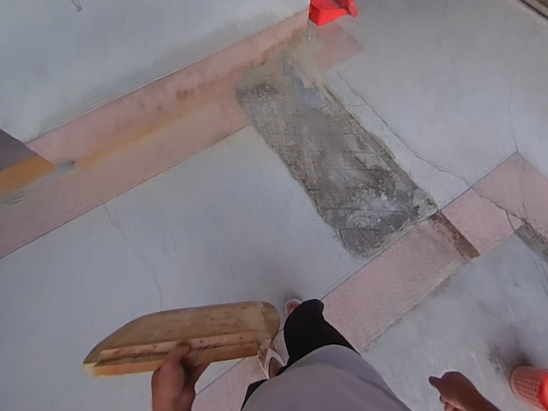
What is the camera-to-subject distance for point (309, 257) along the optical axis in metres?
1.569

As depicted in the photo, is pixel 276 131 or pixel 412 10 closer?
pixel 276 131

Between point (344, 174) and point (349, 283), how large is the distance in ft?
2.155

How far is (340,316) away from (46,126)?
1.876 metres

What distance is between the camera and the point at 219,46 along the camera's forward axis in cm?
160.8

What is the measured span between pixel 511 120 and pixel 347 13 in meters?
1.444

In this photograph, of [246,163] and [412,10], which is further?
[412,10]

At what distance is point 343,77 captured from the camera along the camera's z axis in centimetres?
188.5

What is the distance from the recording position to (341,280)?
4.966 feet

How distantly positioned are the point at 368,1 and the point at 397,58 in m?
0.621

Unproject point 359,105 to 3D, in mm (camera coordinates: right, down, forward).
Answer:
(571, -670, 1776)

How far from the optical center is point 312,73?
6.240 ft

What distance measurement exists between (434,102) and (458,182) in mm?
616

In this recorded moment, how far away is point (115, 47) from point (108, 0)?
0.219 meters

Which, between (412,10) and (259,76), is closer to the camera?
(259,76)

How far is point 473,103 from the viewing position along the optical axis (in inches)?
72.74

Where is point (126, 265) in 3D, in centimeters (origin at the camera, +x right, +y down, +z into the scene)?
(-84.2, 34.3, 151.5)

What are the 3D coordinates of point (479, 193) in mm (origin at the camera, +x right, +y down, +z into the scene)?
(1259, -76, 1627)

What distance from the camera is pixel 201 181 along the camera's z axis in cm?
175.1

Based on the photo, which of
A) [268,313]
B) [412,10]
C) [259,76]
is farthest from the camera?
[412,10]

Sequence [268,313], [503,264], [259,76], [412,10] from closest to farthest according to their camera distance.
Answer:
[268,313] < [503,264] < [259,76] < [412,10]

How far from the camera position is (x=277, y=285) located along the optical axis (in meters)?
1.509

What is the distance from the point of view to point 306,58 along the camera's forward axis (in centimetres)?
194.4
